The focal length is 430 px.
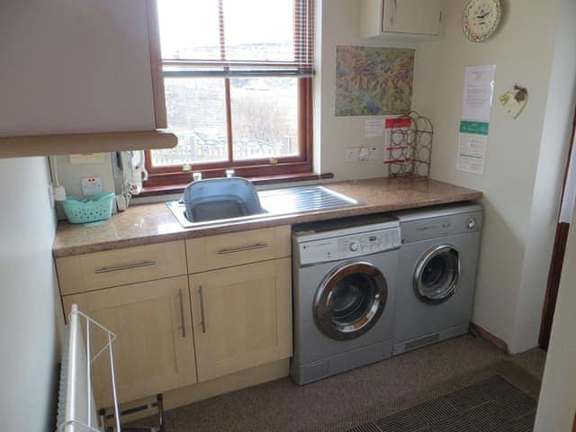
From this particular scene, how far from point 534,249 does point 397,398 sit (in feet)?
3.59

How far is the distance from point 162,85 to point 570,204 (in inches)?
92.2

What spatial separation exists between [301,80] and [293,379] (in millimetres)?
1782

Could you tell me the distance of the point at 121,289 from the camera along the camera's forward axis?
181 centimetres

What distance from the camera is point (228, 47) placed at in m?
2.43

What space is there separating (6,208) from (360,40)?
2.24 m

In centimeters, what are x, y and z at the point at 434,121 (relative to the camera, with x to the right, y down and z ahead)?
(96, -62, 279)

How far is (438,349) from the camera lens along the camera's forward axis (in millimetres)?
2545

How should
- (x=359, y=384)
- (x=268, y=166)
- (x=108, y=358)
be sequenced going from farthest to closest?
1. (x=268, y=166)
2. (x=359, y=384)
3. (x=108, y=358)

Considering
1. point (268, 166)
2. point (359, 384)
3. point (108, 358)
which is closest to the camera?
point (108, 358)

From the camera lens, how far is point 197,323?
1982 mm

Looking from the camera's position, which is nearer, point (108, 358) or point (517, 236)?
point (108, 358)

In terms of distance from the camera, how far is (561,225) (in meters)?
2.31

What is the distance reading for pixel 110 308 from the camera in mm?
1808

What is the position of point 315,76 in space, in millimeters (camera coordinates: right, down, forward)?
(171, -873, 2650)

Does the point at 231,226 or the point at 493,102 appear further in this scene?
the point at 493,102

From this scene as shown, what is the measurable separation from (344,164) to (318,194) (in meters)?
0.41

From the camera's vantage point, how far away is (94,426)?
4.10ft

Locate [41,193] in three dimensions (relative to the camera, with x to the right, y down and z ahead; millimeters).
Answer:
(-947, -88, 1635)

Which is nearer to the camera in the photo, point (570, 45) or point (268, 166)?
point (570, 45)

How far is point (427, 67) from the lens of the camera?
9.11 feet

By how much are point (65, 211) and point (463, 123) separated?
2.23 meters

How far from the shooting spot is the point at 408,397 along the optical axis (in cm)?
215
